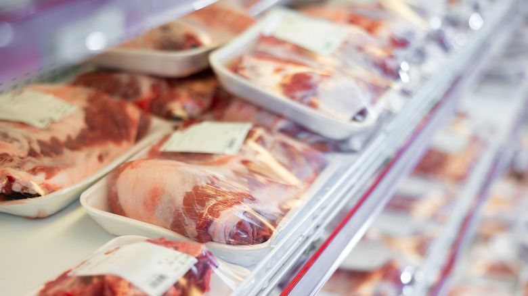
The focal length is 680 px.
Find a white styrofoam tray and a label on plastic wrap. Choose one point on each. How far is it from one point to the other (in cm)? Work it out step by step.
White styrofoam tray: pixel (221, 251), depth ≈ 63.1 cm
Label on plastic wrap: pixel (209, 138), depth ≈ 74.8 cm
Offset in the image plane ≈ 10.8 cm
Depth offset = 74.8 − 63.1 = 11.7 cm
Total distance = √(offset in the image plane² + depth offset²) = √(10.8² + 11.7²) = 15.9 cm
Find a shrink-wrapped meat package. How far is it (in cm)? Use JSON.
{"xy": [216, 187], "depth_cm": 66.5}
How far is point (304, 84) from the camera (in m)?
0.81
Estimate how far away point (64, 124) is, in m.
0.75
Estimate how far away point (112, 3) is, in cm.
55.5
